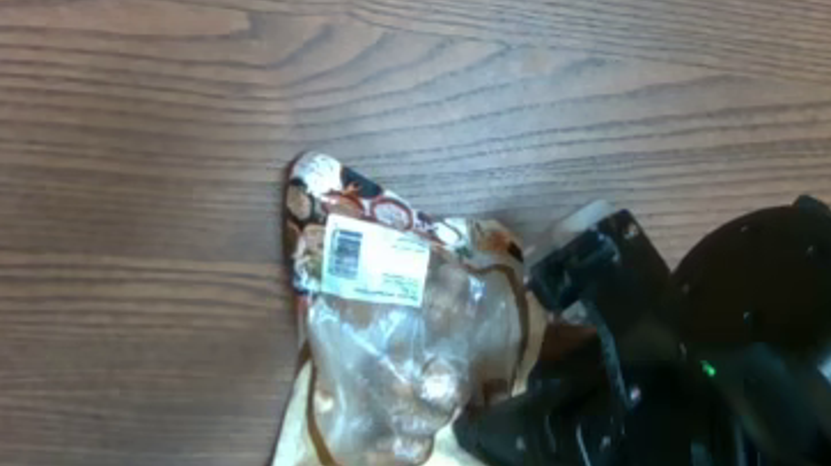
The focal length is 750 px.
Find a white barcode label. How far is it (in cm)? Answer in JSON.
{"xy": [377, 255], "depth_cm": 36.5}
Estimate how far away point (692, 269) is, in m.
0.244
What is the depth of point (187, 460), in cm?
37.5
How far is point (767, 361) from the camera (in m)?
0.204
